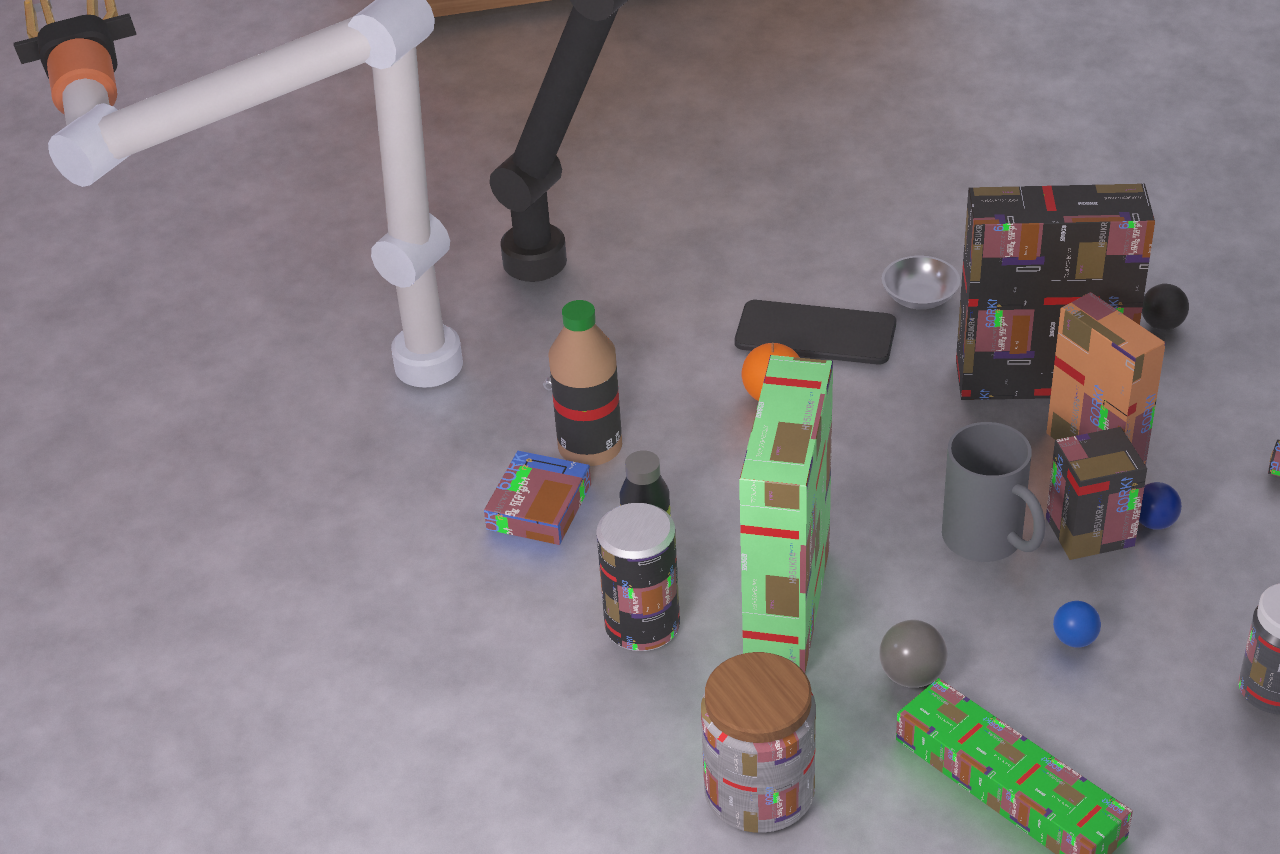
**Distance, the ball @ [1159, 506] to the can @ [639, 576]? Tell me briefly.**
Roughly 0.48 meters in a straight line.

**How far back from the lens is the ball @ [1159, 506]? Tell me briefly.**
I'd estimate 1.80 meters.

**Please tell me the depth of the bowl @ [920, 281] as seen from the camera. Tell me briefly.**
It's about 2.11 meters away.

**Please tell me the depth of the can @ [639, 576] as seen from the camera. Tell me briefly.**
Estimated at 1.68 meters.

**Could you check which is nearer to the camera, pixel [480, 247] or pixel [727, 691]? Tell me briefly.**
The nearer one is pixel [727, 691].

